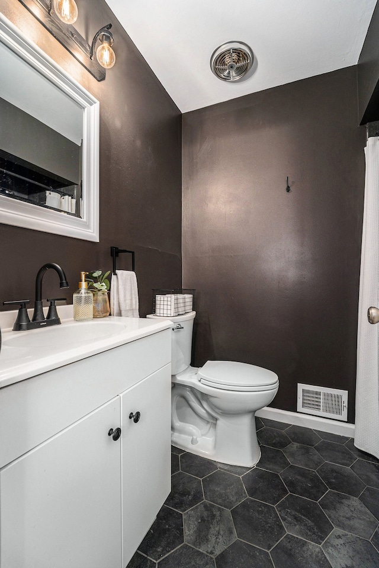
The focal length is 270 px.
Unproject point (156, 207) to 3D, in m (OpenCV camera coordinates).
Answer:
(-0.24, -0.55, 1.92)

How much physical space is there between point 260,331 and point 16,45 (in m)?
1.96

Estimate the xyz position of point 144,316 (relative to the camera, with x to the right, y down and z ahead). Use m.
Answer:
(-0.30, 0.21, 1.77)

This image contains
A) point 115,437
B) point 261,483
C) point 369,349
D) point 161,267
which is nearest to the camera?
point 115,437

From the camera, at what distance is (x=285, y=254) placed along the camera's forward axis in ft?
6.37

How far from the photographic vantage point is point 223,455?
4.88 feet

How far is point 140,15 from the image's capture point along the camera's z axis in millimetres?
1501

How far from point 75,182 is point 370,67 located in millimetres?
1739

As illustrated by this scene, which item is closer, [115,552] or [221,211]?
[115,552]

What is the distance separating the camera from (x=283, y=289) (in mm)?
1939

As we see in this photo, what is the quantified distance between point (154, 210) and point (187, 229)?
45 centimetres

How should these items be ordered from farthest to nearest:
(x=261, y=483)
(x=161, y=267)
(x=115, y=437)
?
(x=161, y=267), (x=261, y=483), (x=115, y=437)

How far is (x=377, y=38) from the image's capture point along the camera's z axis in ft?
4.60

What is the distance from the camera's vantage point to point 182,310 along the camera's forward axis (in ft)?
5.79

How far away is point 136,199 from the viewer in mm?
1698

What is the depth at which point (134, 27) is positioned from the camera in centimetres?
157

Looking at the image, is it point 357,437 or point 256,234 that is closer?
point 357,437

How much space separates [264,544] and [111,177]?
1767 mm

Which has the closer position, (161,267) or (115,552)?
(115,552)

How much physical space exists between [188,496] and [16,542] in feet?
3.02

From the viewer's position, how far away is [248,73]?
1862mm

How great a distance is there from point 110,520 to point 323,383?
1.55 metres

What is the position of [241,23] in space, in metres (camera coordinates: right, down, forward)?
(0.30, -1.49, 1.54)
